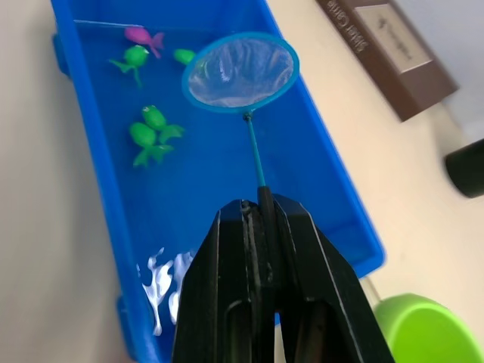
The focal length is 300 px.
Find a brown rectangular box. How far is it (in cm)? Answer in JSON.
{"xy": [407, 72], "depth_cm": 44.6}
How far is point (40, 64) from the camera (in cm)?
23.0
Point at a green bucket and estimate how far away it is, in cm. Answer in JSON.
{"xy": [437, 332], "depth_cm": 21.3}
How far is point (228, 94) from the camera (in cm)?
18.4
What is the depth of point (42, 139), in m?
0.21
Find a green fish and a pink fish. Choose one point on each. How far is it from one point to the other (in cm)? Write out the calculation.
Green fish: pixel (137, 54), depth ≈ 24.5 cm
Pink fish: pixel (137, 34), depth ≈ 25.7 cm
Difference across the image ≈ 2.3 cm
Depth difference = 25.7 - 24.5 = 1.2 cm
Distance = √(difference across the image² + depth difference²) = √(2.3² + 1.2²) = 2.6 cm
